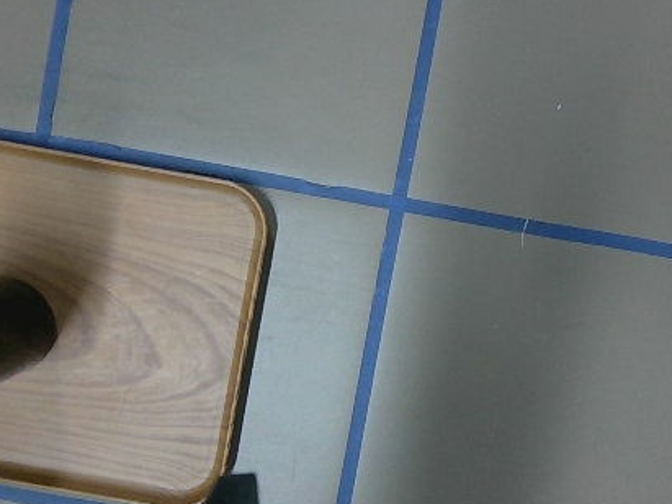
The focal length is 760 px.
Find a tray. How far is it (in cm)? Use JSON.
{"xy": [144, 259], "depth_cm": 50.7}
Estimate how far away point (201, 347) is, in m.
0.509
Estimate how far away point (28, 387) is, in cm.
50.7
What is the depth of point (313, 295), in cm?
51.2
